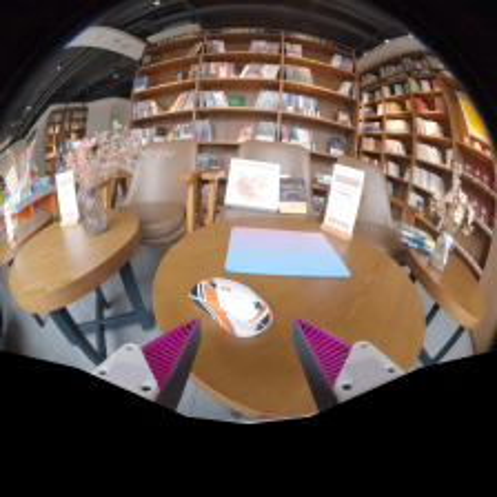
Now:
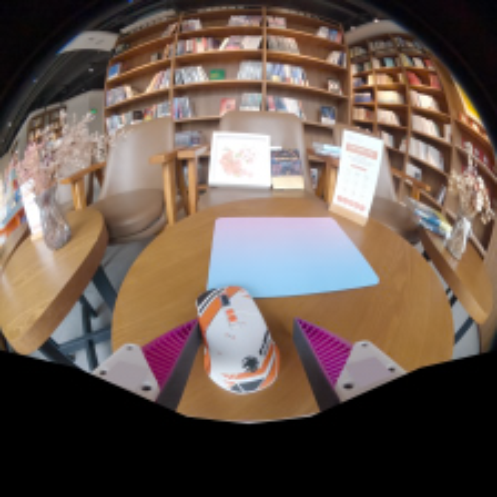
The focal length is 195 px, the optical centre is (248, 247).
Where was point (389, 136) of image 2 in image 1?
[395, 166]
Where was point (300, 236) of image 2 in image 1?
[294, 243]
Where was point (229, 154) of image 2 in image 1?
[244, 179]
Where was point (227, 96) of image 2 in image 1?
[245, 123]
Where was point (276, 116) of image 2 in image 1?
[287, 147]
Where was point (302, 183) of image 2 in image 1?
[305, 208]
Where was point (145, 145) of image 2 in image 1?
[170, 162]
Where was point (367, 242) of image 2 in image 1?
[347, 251]
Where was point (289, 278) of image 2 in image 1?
[281, 266]
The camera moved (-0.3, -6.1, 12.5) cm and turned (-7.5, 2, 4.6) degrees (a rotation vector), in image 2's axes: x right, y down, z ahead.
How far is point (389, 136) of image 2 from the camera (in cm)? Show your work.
Match in image 1: (395, 166)
Lens distortion: too large to triangulate
Depth ≈ 184.0 cm
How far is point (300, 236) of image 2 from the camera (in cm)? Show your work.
Match in image 1: (294, 243)
Lens distortion: small
Without the rotation = (294, 243) rotated by (7.5, -2, -4.6) degrees = (286, 214)
Disparity in y = 214 - 236 = -22 px
Pixels from centre = 214 - 247 = -33 px
Depth = (focal length * move down - pixels from centre * move ahead) / disparity = (195 * (-6.1) - (-33) * 12.5) / (-22) = (-1189.5 - (-412.5)) / (-22) = -777 / (-22) = 35.3 cm
